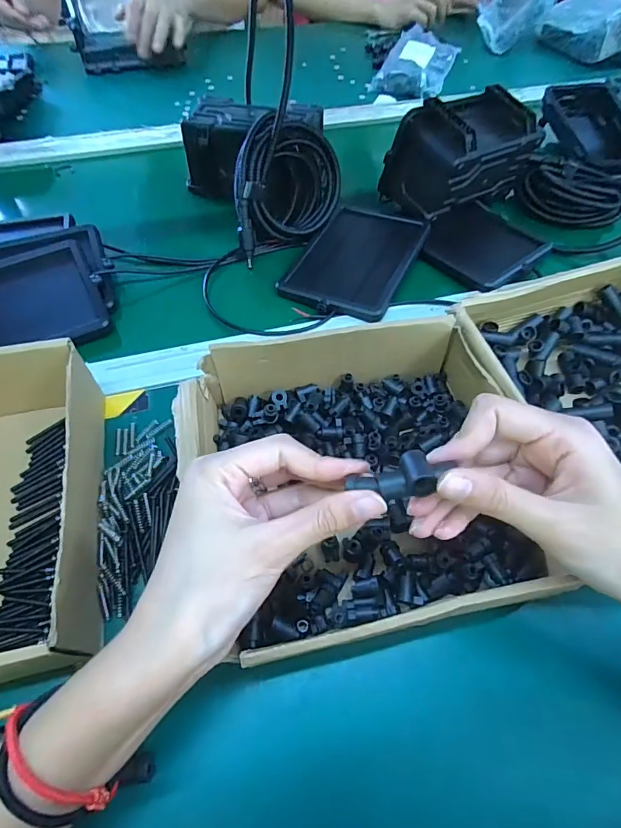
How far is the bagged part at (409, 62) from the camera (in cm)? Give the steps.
Edge pixels: (431, 31), (396, 100)
Real size ≈ 13.2 cm
Size in pixels = sqrt((431 - 396)^2 + (100 - 31)^2) = 77 px
Focal length ≈ 440 px
Depth = focal length * real size / size in pixels = 440 * 13.2 / 77 = 75.4 cm
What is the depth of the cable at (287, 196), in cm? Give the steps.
Edge pixels: (287, 106), (287, 245)
Real size ≈ 14.9 cm
Size in pixels = 245 - 106 = 139 px
Depth = focal length * real size / size in pixels = 440 * 14.9 / 139 = 47.2 cm
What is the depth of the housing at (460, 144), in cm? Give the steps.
Edge pixels: (378, 190), (541, 129)
Real size ≈ 20.2 cm
Size in pixels = sqrt((541 - 378)^2 + (190 - 129)^2) = 174 px
Depth = focal length * real size / size in pixels = 440 * 20.2 / 174 = 51.1 cm
